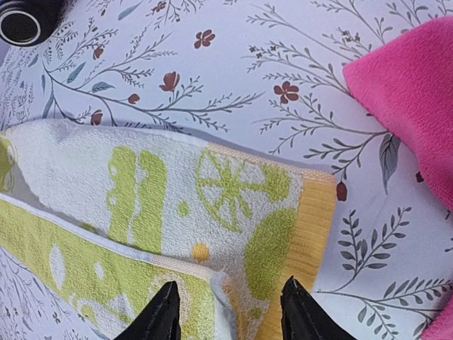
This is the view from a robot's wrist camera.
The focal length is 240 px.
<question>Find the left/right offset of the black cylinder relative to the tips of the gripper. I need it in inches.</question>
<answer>left 9.6</answer>
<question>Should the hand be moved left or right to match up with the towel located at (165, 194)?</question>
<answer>left</answer>
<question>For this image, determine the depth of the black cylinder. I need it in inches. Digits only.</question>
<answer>8.1</answer>
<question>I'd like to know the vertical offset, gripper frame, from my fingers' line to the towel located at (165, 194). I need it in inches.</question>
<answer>up 0.4</answer>
